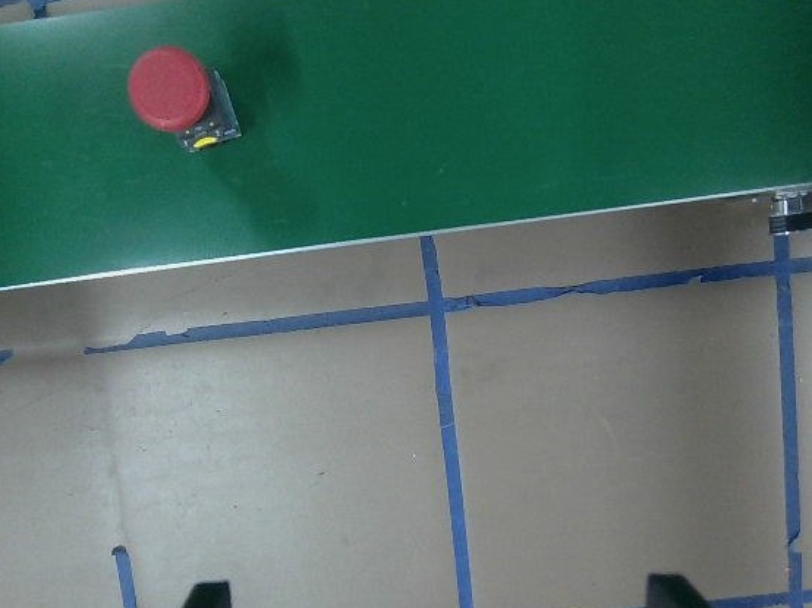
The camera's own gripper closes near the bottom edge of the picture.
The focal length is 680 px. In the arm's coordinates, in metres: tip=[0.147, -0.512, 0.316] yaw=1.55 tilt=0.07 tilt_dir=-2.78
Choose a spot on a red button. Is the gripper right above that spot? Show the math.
Red button: pixel (167, 84)
Going straight down, the gripper lands at: (414, 406)
Offset right in the picture ≈ -0.117 m
Offset up in the picture ≈ 0.181 m
Picture right, in the arm's axes = (cos(yaw), sin(yaw)) = (cos(1.55), sin(1.55)) = (0.021, 1.000)
Picture up, in the arm's axes = (-sin(yaw), cos(yaw)) = (-1.000, 0.021)
Move = offset right × picture right + offset up × picture up = -0.117 × (0.021, 1.000) + 0.181 × (-1.000, 0.021) = (-0.183, -0.113) m
New position = tip + move = (0.147, -0.512) + (-0.183, -0.113) = (-0.036, -0.625) m
Length of the move = √((-0.183)² + (-0.113)²) = 0.215 m
Lined up (within 0.02 m)? 0.215 ≥ 0.02, so no
